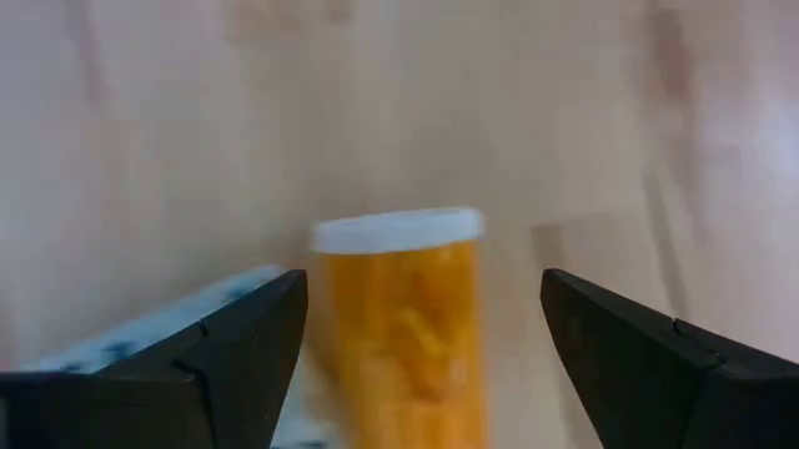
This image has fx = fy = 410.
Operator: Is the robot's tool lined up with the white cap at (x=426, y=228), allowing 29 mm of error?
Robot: Yep.
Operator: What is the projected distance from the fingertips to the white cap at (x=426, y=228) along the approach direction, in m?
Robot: 0.014 m.
